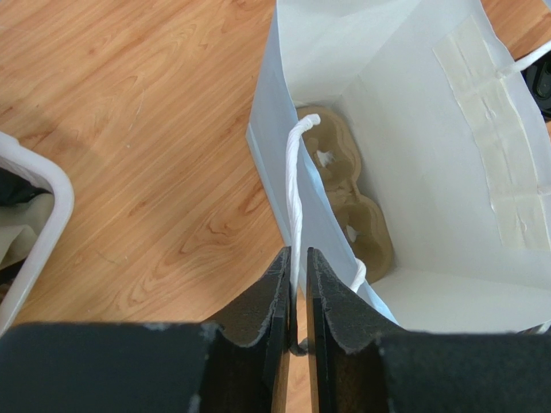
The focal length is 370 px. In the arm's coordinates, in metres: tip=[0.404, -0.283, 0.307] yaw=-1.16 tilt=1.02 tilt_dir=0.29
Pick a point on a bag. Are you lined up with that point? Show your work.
Bag: pixel (402, 62)
Spot straight below the gripper: (250, 258)
Offset right in the image ≈ 0.105 m
Offset up in the image ≈ 0.157 m
Image right, in the arm's axes = (cos(yaw), sin(yaw)) = (cos(-1.16), sin(-1.16)) = (0.399, -0.917)
Image up, in the arm's axes = (-sin(yaw), cos(yaw)) = (0.917, 0.399)
Move = offset right × image right + offset up × image up = 0.105 × (0.399, -0.917) + 0.157 × (0.917, 0.399) = (0.186, -0.034) m
Target = tip + move = (0.404, -0.283) + (0.186, -0.034) = (0.590, -0.317) m
Length of the move = √(0.186² + (-0.034)²) = 0.189 m
Lined up (within 0.02 m)? 0.189 ≥ 0.02, so no
